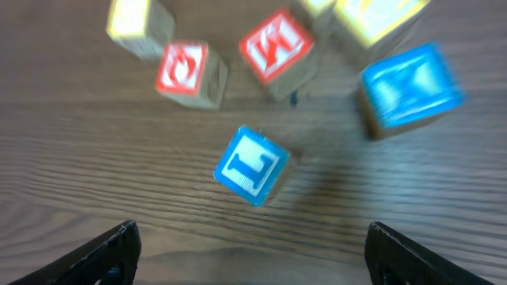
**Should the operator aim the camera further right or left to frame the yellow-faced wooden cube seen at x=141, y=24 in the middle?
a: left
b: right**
a

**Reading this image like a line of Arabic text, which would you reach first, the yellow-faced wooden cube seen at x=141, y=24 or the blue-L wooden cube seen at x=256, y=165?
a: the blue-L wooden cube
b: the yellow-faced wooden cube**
a

